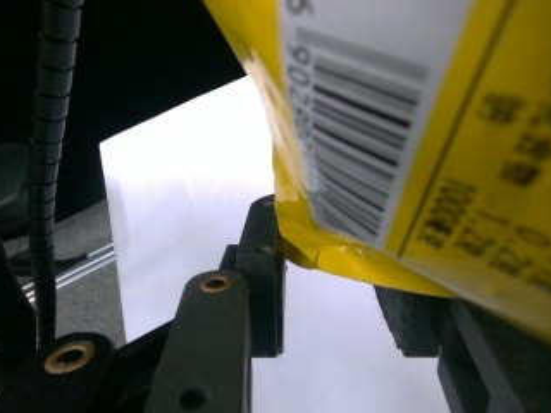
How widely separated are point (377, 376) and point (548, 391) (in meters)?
0.133

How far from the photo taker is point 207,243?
0.257m

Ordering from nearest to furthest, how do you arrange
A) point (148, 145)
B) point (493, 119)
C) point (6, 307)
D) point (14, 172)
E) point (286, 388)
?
point (493, 119)
point (286, 388)
point (14, 172)
point (6, 307)
point (148, 145)

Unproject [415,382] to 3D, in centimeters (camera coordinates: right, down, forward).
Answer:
(6.3, 7.9, 16.4)

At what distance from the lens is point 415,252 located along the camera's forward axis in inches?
2.22

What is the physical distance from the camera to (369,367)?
174 mm

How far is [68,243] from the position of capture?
134.8 cm

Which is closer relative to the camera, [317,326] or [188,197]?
[317,326]

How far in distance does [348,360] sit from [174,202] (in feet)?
0.587

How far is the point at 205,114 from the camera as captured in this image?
0.368 m

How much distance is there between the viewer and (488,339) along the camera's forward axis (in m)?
0.058

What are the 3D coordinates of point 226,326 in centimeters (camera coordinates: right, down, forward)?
(-0.8, 2.0, 6.2)

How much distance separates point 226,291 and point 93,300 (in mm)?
1320

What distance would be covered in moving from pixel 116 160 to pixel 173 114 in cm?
7.3

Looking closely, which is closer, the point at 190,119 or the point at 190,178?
the point at 190,178

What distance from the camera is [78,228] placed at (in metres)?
1.383

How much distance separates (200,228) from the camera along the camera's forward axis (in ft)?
0.881
